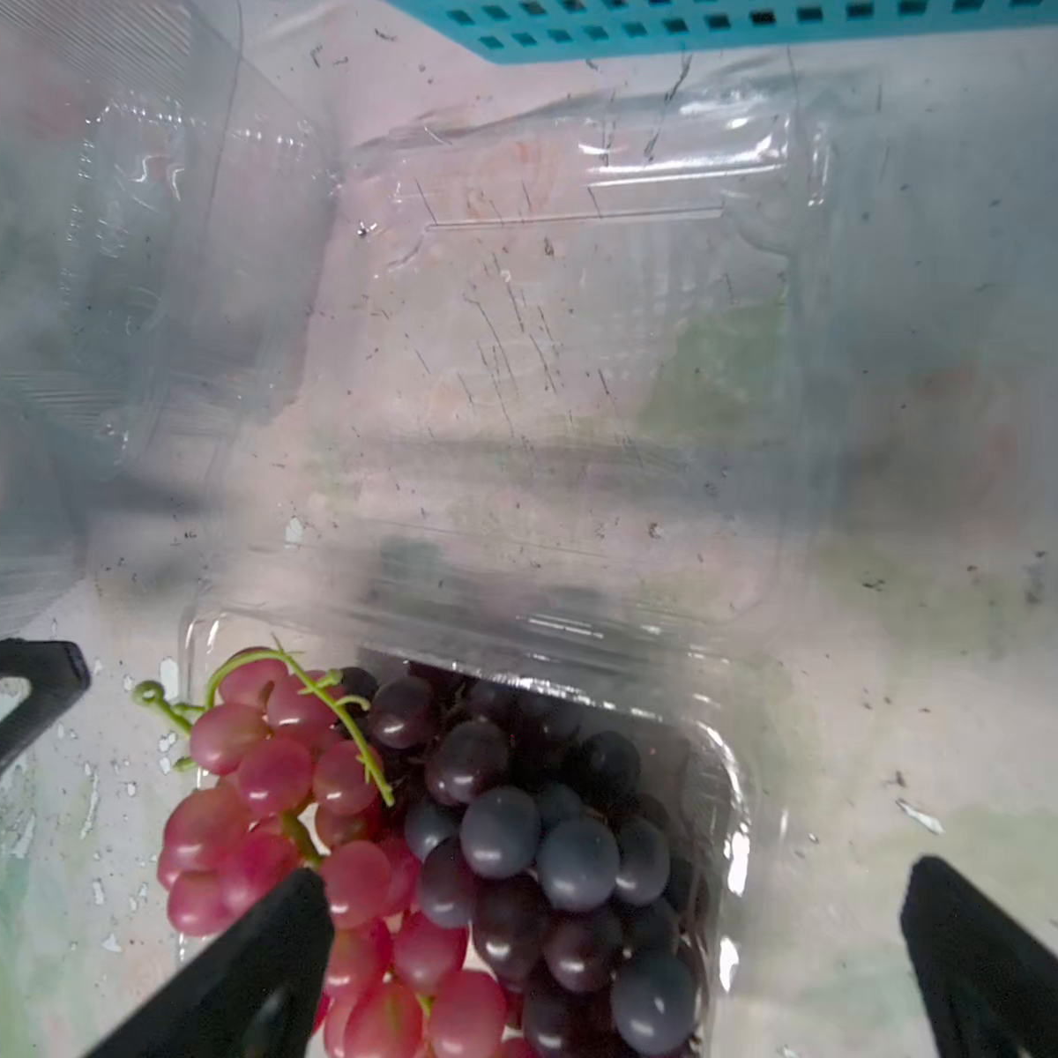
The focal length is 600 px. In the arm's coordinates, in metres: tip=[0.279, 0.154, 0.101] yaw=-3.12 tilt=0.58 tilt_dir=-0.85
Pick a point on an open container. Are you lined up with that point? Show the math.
Open container: at (728, 796)
Going straight down, the gripper lands at: (715, 720)
Offset right in the image ≈ 0.004 m
Offset up in the image ≈ -0.021 m
Image right, in the arm's axes = (cos(yaw), sin(yaw)) = (cos(-3.12), sin(-3.12)) = (-1.000, -0.022)
Image up, in the arm's axes = (-sin(yaw), cos(yaw)) = (0.022, -1.000)
Move = offset right * image right + offset up * image up = 0.004 * (-1.000, -0.022) + (-0.021) * (0.022, -1.000) = (-0.004, 0.021) m
New position = tip + move = (0.279, 0.154) + (-0.004, 0.021) = (0.275, 0.175) m
Distance to move = sqrt((-0.004)^2 + 0.021^2) = 0.021 m
Lined up (within 0.02 m)? 0.021 >= 0.02, so no
